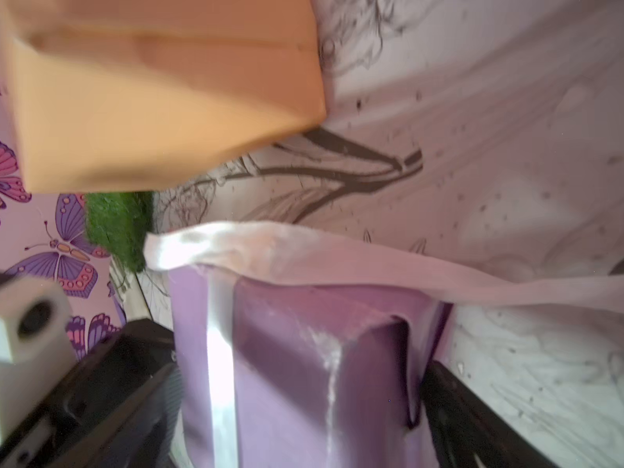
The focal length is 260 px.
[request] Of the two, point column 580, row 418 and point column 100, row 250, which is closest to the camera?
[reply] Point column 580, row 418
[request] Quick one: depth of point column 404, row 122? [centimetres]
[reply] 13.0 cm
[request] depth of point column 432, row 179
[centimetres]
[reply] 12.5 cm
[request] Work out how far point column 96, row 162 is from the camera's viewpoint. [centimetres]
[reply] 15.6 cm
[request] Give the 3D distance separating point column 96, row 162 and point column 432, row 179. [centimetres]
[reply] 19.3 cm
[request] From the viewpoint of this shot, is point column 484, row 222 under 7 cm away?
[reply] No
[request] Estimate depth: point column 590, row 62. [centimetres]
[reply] 9.0 cm
